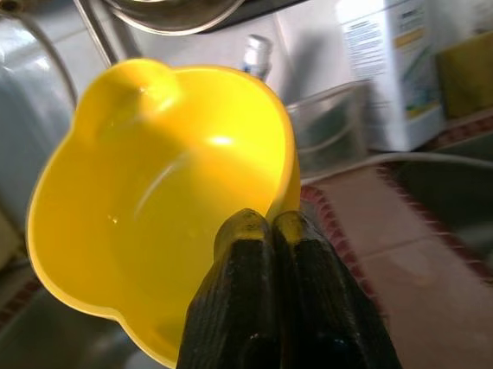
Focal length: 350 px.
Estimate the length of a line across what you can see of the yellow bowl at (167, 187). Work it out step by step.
Physical span ~ 11.2 cm
Edges: (89, 313), (240, 72)
Span in the image = sqrt((240 - 89)**2 + (313 - 72)**2) = 284 px
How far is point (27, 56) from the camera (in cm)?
48.9
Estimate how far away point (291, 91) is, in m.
0.495
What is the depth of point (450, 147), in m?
0.430
